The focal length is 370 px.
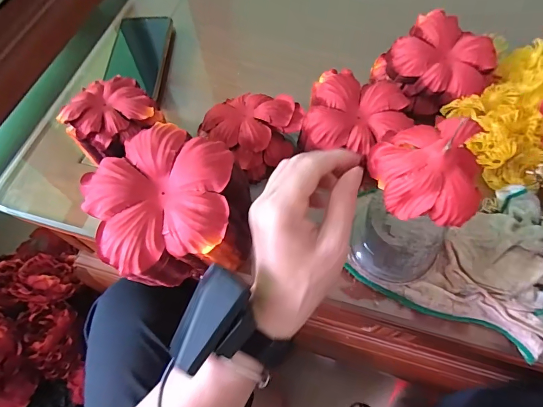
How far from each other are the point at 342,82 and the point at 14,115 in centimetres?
82.2

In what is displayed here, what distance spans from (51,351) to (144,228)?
21.42 inches

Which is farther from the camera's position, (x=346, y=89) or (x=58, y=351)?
(x=58, y=351)

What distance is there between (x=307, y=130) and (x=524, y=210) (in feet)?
0.767

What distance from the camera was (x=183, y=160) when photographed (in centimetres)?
32.8

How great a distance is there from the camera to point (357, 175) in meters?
0.272

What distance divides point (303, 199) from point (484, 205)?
23.5cm

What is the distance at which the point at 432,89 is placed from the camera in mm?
412

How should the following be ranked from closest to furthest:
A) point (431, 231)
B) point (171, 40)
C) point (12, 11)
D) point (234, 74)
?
point (431, 231) < point (171, 40) < point (12, 11) < point (234, 74)

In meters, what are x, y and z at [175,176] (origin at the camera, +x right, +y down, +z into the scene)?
(-0.084, -0.024, 0.330)

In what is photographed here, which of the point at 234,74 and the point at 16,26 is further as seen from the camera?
the point at 234,74

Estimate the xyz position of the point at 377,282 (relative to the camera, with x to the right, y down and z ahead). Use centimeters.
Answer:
(10.2, 7.6, 35.5)

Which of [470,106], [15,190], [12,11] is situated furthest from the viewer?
[12,11]

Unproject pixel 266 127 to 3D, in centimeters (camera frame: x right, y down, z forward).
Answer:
(-0.5, -8.2, 40.0)

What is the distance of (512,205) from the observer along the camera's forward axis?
14.74 inches

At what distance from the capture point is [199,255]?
0.303 m

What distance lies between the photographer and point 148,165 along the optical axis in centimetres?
33.2

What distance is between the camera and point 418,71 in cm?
41.6

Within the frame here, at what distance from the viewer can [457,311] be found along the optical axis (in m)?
0.339

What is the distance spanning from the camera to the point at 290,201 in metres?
0.250

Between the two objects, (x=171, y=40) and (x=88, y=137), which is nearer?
(x=88, y=137)

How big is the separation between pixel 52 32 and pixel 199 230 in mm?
922

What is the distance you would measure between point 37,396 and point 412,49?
893 mm
